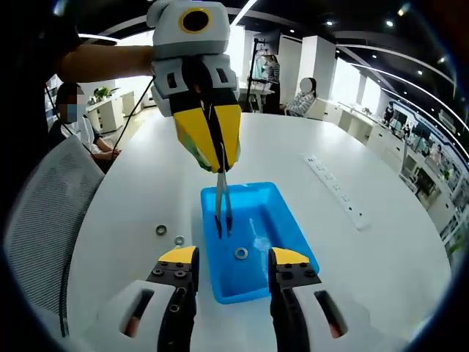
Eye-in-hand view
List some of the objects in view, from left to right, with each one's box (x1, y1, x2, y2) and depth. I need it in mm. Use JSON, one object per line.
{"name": "white cabinet", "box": [122, 91, 141, 116], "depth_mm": 2839}
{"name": "metal ring", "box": [155, 224, 167, 235], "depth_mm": 222}
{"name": "metal ring", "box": [174, 235, 185, 246], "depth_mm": 214}
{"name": "blue plastic tray", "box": [201, 183, 319, 304], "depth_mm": 253}
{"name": "metal ring", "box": [234, 247, 248, 260], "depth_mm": 205}
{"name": "white power strip", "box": [303, 155, 369, 230], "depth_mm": 256}
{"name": "white cabinet", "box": [305, 98, 328, 120], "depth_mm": 3116}
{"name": "white cabinet", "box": [323, 103, 343, 125], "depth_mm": 2461}

